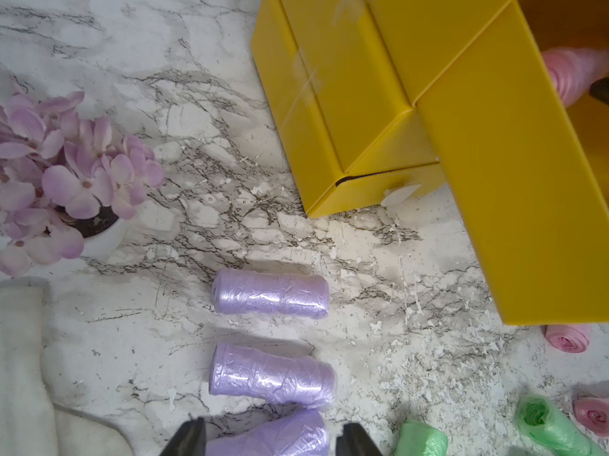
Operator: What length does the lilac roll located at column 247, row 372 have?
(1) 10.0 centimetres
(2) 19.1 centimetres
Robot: (1) 10.0 centimetres
